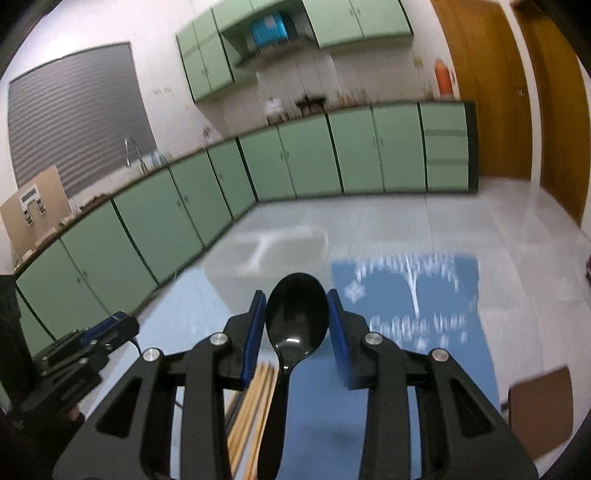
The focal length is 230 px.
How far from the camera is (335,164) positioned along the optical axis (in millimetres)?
1821

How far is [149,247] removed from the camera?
1.319 metres

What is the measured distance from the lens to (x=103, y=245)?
101.7 centimetres

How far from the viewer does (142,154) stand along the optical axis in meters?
1.640

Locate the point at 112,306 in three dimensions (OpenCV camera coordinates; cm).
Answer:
(-117.9, 41.9, 105.4)

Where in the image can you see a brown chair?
(542, 409)

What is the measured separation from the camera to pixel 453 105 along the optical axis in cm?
111.3

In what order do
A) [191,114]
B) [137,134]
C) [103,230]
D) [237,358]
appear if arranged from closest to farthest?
[237,358] → [103,230] → [137,134] → [191,114]

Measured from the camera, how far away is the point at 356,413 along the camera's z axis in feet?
0.592

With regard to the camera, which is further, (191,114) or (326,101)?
(191,114)

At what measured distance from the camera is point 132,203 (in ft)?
3.893

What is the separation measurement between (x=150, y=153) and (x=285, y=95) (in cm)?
152.4

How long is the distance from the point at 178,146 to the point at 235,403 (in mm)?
2440

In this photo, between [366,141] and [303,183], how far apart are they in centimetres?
71.4

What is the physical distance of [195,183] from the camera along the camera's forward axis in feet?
5.366

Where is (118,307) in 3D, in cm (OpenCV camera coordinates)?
(-115.5, 43.1, 109.0)

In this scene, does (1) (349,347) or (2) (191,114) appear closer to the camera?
(1) (349,347)

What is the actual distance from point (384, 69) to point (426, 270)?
2.162m
